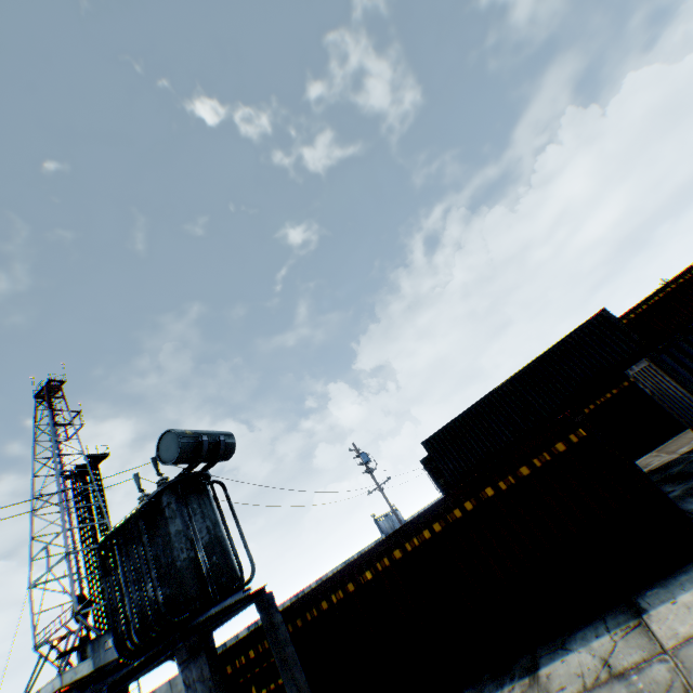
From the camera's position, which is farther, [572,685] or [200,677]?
[200,677]

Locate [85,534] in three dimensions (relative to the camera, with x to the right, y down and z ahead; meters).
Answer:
(-26.15, 18.79, 34.66)

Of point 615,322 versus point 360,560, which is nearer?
point 360,560

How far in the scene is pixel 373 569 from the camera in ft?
27.8

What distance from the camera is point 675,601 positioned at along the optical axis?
541 centimetres

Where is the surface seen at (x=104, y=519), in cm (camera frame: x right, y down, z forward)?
(-2401, 1713, 3438)

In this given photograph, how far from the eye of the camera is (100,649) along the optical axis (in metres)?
23.6

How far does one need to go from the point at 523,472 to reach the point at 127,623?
872cm

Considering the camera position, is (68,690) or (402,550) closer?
(402,550)

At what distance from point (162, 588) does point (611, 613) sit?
874 centimetres

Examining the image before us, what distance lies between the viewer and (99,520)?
33844 mm

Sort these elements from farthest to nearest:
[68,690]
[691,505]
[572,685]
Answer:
1. [68,690]
2. [691,505]
3. [572,685]

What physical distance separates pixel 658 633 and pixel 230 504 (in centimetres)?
819

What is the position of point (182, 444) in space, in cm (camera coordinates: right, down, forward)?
(-370, 221, 781)

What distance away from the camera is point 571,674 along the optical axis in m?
5.40

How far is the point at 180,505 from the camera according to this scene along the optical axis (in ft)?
25.8

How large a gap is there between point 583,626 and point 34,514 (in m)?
44.8

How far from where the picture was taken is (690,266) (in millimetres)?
23266

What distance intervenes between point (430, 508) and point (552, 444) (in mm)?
3083

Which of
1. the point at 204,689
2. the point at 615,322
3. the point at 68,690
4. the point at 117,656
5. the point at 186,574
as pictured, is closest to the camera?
the point at 204,689

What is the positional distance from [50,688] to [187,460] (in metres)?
27.2

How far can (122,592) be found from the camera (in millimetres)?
7191

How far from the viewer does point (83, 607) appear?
29250 millimetres
